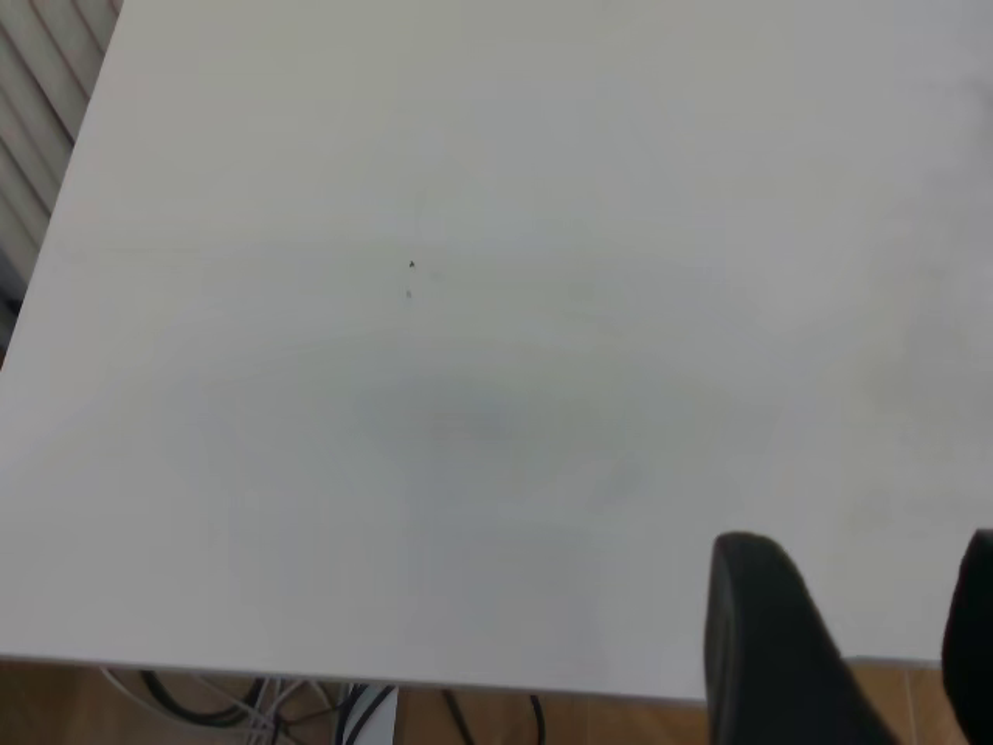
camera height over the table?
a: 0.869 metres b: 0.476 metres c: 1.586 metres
b
